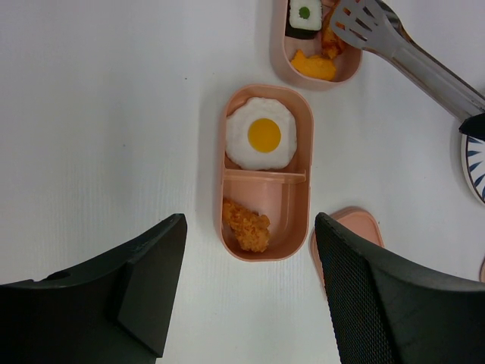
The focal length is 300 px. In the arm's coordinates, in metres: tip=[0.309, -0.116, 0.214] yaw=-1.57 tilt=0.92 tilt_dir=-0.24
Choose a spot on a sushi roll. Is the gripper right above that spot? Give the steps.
Sushi roll: pixel (304, 17)
Spot straight below the gripper: (199, 201)
Offset right in the image ~ 0.116 m
Offset up in the image ~ 0.213 m
Image right, in the arm's axes = (cos(yaw), sin(yaw)) = (cos(-1.57), sin(-1.57)) = (0.001, -1.000)
Image up, in the arm's axes = (-sin(yaw), cos(yaw)) = (1.000, 0.001)
Move = offset right * image right + offset up * image up = 0.116 * (0.001, -1.000) + 0.213 * (1.000, 0.001) = (0.213, -0.116) m
Goal = tip + move = (0.309, -0.116) + (0.213, -0.116) = (0.522, -0.232) m
Length of the move = sqrt(0.213**2 + (-0.116)**2) = 0.243 m
Lined up (within 0.02 m)? 0.243 >= 0.02, so no
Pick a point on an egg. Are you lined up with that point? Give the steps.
Egg: pixel (261, 127)
Spot straight below the gripper: (199, 201)
Offset right in the image ~ 0.070 m
Offset up in the image ~ 0.086 m
Image right, in the arm's axes = (cos(yaw), sin(yaw)) = (cos(-1.57), sin(-1.57)) = (0.001, -1.000)
Image up, in the arm's axes = (-sin(yaw), cos(yaw)) = (1.000, 0.001)
Move = offset right * image right + offset up * image up = 0.070 * (0.001, -1.000) + 0.086 * (1.000, 0.001) = (0.086, -0.070) m
Goal = tip + move = (0.309, -0.116) + (0.086, -0.070) = (0.395, -0.186) m
Length of the move = sqrt(0.086**2 + (-0.070)**2) = 0.111 m
Lined up (within 0.02 m)? 0.111 >= 0.02, so no
